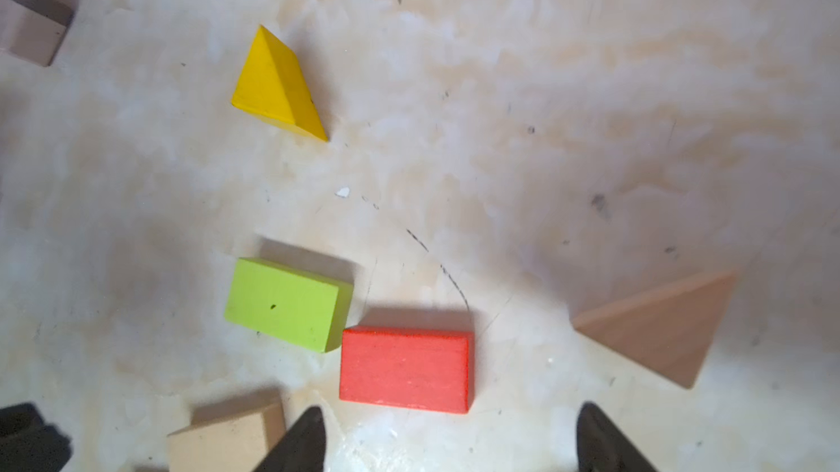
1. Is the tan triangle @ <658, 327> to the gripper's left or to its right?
With the gripper as reference, the tan triangle @ <658, 327> sits to the right.
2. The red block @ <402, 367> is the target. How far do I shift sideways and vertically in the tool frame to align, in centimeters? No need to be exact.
The sideways and vertical offset from the gripper's axis to the red block @ <402, 367> is 2 centimeters to the left and 4 centimeters down.
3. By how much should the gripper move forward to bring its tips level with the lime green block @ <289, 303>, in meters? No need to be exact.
Along the gripper's pointing direction, the lime green block @ <289, 303> lies ahead of the fingertips by 0.08 meters.
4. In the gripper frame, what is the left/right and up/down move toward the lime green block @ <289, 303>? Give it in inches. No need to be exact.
To line the gripper up with the lime green block @ <289, 303> in its own frame, it should move 3 inches to the left and 1 inch down.
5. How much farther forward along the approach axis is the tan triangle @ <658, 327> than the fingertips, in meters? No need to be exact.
Along the tool axis, the tan triangle @ <658, 327> sits beyond the tool tip by 0.04 meters.
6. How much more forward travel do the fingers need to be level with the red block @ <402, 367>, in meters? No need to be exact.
Moving straight along its axis, the tool tip reaches the level of the red block @ <402, 367> after 0.05 meters.
